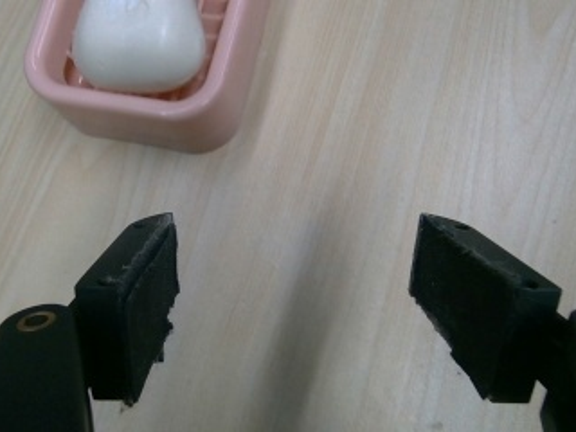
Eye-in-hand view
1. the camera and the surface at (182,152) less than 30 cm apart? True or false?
true
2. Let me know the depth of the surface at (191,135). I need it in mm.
Depth: 157 mm.
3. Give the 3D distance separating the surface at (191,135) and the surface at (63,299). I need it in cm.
The distance is about 9.0 cm.
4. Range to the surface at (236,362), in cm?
Maybe 15.6 cm.
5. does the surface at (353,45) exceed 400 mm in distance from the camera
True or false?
false
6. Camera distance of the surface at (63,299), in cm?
Looks like 16.2 cm.
